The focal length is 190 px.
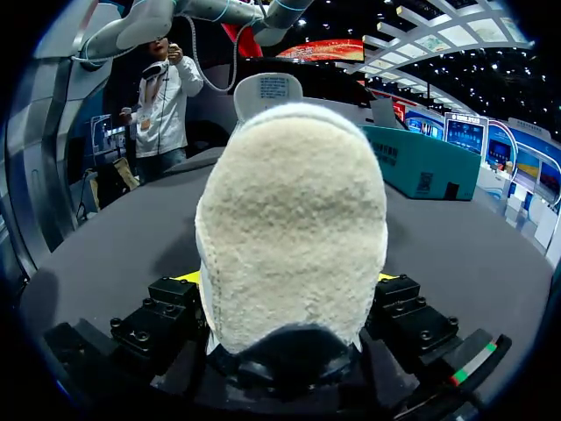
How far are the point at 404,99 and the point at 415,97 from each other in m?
0.544

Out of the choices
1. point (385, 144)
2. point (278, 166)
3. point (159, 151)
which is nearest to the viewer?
point (278, 166)

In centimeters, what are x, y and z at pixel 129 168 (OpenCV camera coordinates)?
(-157.1, -33.4, 137.9)

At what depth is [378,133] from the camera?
0.455m

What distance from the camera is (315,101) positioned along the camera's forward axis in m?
2.265

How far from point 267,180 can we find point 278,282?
0.098 feet

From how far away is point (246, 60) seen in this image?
2049 mm

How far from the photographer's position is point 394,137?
0.380m

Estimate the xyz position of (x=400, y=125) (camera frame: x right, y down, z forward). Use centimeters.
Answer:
(184.1, -120.9, 237.1)

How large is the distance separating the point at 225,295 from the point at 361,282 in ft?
0.146

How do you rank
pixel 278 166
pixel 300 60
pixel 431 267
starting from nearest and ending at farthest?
pixel 278 166, pixel 431 267, pixel 300 60

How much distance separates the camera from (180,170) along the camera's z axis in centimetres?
45.9

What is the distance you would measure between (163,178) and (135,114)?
2.948 ft

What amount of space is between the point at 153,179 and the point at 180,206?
0.217 meters

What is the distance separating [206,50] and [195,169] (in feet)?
11.015

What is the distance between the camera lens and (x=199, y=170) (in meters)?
0.456

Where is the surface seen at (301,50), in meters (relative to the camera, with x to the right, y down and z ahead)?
(0.363, -3.297, 3.058)

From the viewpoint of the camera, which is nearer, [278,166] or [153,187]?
[278,166]

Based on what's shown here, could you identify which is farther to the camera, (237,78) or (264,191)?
(237,78)

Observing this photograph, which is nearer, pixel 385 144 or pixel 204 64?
pixel 385 144

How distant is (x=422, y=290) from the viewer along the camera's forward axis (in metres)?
0.122

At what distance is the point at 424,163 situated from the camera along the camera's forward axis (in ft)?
0.979

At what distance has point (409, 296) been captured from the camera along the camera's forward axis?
6.1cm
